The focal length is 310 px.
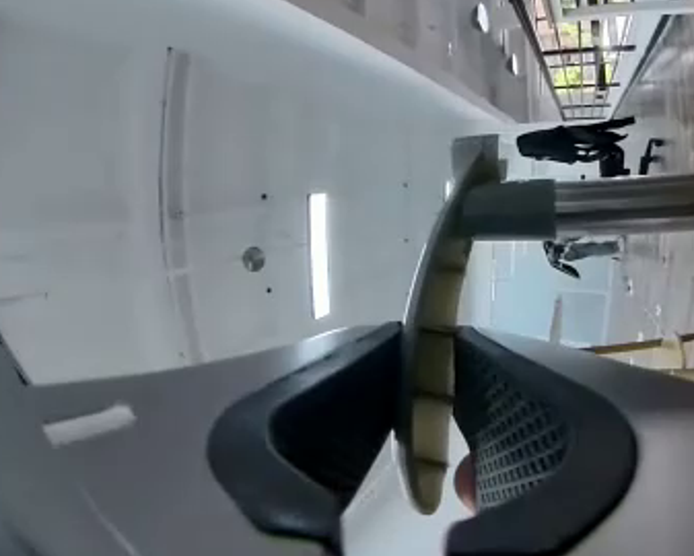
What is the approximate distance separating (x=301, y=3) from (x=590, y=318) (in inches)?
751.53

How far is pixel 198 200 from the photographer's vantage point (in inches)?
331.51

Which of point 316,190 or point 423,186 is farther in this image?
point 423,186

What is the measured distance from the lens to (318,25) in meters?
4.992

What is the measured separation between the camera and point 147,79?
238.93 inches

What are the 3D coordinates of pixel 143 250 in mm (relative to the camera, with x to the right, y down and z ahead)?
(-4866, -393, 7314)

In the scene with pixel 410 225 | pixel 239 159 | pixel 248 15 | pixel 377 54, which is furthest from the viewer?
pixel 410 225

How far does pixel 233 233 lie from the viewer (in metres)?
9.552

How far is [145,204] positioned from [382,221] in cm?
1012.9

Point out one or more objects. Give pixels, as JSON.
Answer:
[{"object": "dustpan", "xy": [435, 258]}]

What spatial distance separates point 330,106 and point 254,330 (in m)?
8.409

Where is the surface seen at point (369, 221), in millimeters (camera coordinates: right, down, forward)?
(974, -2513, 14100)

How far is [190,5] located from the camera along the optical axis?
4.134 m

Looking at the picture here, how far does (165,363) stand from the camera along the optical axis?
8.362 metres

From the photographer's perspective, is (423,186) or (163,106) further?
(423,186)

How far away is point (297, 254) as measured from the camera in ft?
38.067

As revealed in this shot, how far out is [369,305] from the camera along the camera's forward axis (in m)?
15.411

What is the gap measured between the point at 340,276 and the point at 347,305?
1.426 metres
